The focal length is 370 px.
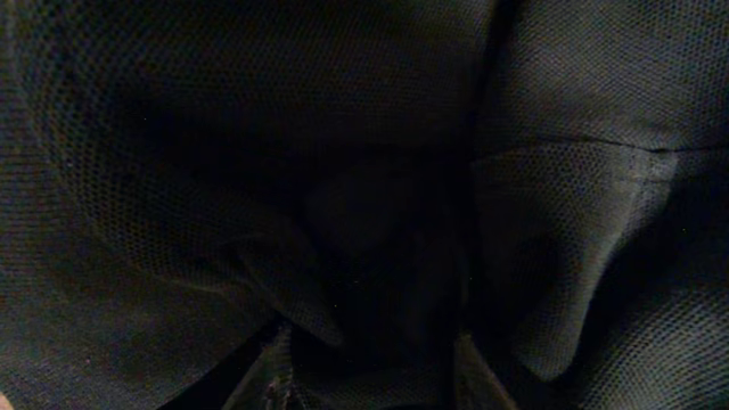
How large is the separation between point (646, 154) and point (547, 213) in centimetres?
2.7

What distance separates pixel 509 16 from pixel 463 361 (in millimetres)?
76

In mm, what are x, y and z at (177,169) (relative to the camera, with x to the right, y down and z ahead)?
(-39, -8, 76)

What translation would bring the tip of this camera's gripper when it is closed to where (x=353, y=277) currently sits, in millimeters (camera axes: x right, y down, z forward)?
(-2, -16, -4)

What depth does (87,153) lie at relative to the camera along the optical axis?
6.8 centimetres

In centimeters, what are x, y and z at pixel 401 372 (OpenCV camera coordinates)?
(0.8, 4.1, 9.1)

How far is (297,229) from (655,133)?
8.6cm

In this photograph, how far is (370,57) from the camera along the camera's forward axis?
0.076m

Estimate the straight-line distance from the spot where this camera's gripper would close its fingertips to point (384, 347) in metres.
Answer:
0.006

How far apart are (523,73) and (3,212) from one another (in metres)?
0.114

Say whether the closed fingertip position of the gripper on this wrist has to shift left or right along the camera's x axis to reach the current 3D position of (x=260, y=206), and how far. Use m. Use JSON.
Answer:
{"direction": "left", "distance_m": 0.023}

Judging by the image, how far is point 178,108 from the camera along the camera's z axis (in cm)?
7.2

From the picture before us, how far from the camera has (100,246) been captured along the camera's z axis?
0.081m

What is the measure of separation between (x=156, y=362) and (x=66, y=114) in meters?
0.062

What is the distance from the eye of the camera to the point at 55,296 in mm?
83

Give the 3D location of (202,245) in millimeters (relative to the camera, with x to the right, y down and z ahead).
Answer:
(-35, 8, 79)

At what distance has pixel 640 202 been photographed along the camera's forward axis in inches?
3.36

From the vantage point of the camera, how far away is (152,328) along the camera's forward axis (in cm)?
9.0

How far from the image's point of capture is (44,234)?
3.06 inches

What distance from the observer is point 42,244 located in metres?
0.078

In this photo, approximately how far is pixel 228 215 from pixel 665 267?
10.0 centimetres
